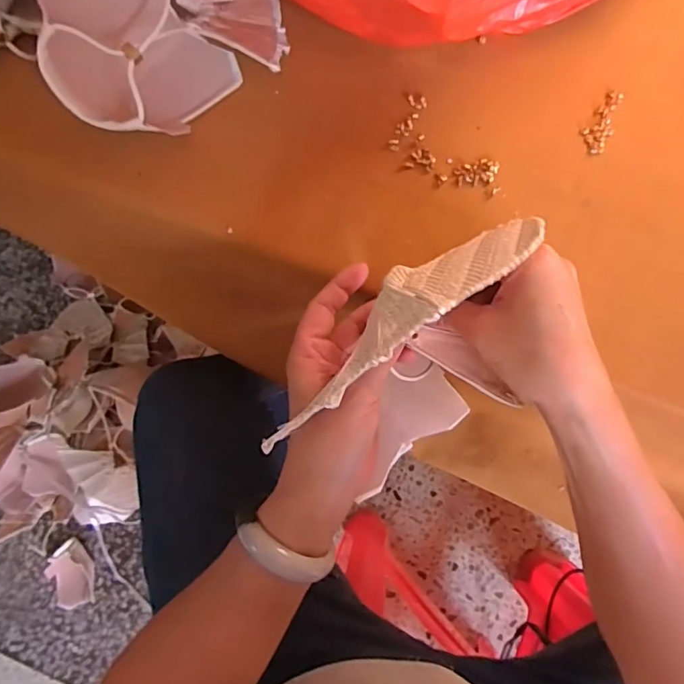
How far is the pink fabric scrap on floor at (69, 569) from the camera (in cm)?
96.0
